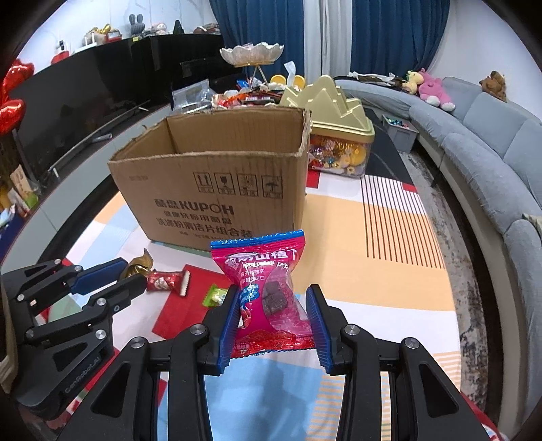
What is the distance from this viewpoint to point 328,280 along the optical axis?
0.242m

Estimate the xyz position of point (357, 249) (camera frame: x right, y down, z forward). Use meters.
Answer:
(0.115, 0.021, 0.272)

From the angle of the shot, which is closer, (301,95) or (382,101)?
(301,95)

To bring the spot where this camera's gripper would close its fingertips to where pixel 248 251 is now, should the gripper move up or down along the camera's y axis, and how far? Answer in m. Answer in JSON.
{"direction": "up", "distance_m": 0.026}

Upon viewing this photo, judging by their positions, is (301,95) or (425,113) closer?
(301,95)

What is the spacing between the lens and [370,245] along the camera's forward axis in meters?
0.275

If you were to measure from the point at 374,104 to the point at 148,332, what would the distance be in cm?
196.8

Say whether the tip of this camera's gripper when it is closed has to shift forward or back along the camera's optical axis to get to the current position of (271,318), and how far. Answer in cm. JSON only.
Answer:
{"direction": "back", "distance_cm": 3.1}

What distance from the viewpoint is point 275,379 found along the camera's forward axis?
0.553 feet

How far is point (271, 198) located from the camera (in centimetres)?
18.0

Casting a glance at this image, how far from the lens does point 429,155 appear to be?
1.338 m

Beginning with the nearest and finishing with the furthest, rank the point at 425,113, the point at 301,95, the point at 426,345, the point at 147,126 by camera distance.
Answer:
1. the point at 426,345
2. the point at 301,95
3. the point at 425,113
4. the point at 147,126

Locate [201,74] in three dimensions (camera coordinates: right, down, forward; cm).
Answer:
(-65.3, -142.9, 139.1)

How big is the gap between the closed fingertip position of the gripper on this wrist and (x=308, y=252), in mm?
150

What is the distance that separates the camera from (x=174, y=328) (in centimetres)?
20.3

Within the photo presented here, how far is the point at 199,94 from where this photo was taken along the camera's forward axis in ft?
1.757

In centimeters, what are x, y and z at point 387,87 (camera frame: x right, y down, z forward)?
(108.5, -140.2, 141.2)

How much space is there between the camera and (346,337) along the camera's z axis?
2.83 inches

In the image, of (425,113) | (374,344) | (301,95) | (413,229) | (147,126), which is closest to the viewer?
(374,344)

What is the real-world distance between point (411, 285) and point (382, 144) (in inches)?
18.18

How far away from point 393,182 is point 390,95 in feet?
5.232

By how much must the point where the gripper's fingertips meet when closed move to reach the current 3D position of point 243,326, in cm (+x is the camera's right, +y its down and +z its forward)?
(-1.7, 1.3, -2.6)

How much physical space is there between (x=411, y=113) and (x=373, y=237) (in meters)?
1.659

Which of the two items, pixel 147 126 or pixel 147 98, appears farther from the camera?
pixel 147 98

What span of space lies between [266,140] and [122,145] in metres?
1.335

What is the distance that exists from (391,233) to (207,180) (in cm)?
27.0

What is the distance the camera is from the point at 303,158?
6.42 inches
